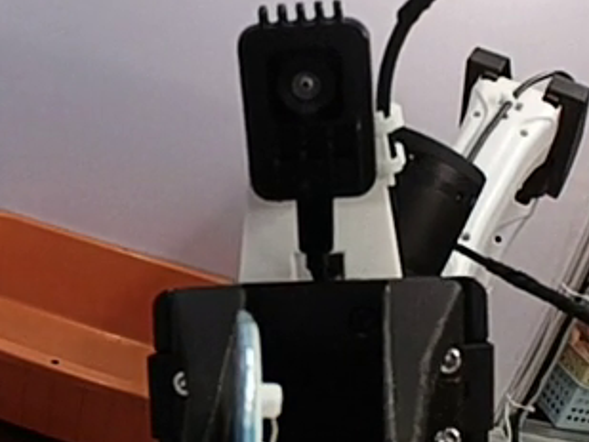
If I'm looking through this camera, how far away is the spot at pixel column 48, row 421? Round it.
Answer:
0.52 meters
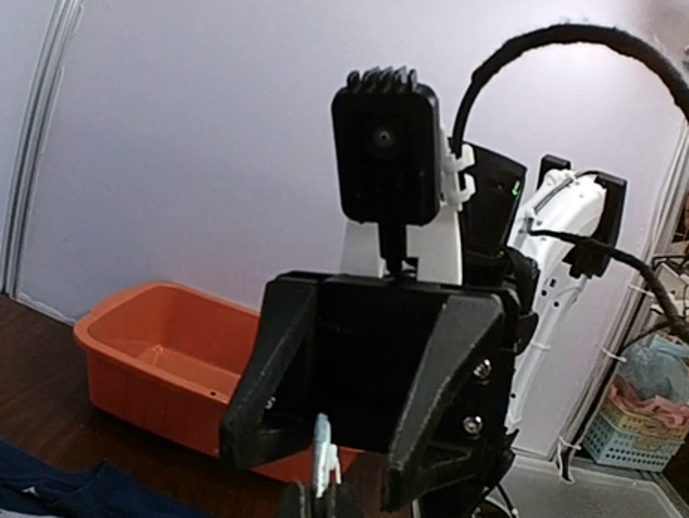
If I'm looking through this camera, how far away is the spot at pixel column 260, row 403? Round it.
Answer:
0.14 meters
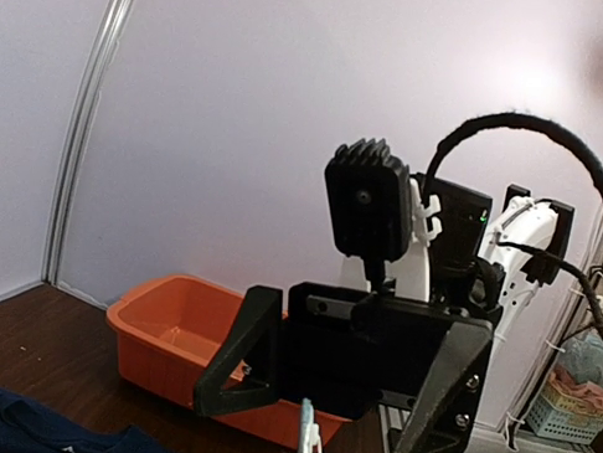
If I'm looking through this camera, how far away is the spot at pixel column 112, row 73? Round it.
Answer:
0.75 meters
